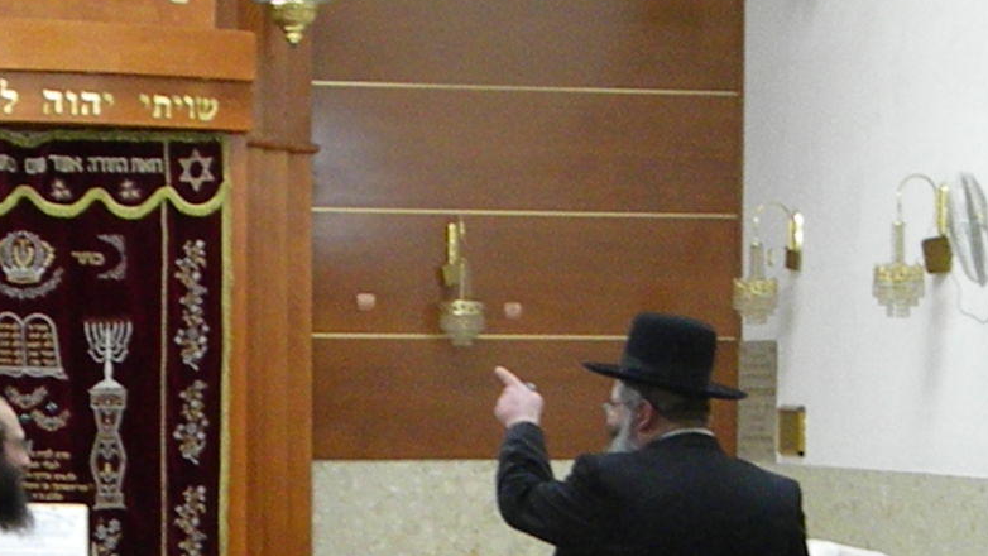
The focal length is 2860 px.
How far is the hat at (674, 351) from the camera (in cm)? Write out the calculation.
Endpoints: (584, 363), (745, 396)
Real size ≈ 33.8 cm
Apparent size = √((745 - 584)² + (396 - 363)²) = 164 px
Depth = focal length · real size / apparent size = 2860 · 33.8 / 164 = 589.4 cm
